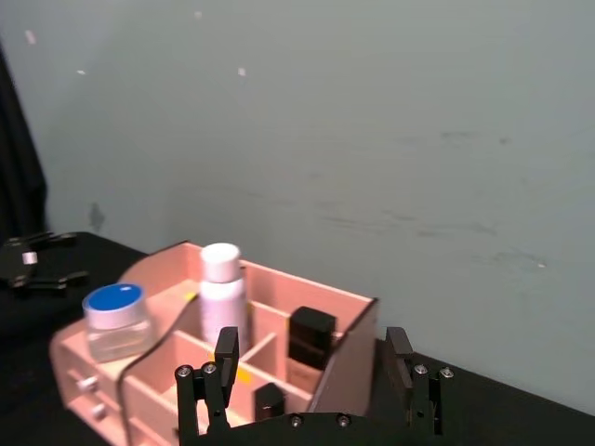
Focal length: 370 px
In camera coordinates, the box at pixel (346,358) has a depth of 31.2 centimetres.
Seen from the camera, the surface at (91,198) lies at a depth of 87.4 centimetres.
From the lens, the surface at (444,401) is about 12.2 centimetres away.
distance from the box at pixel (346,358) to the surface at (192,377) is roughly 20.4 centimetres
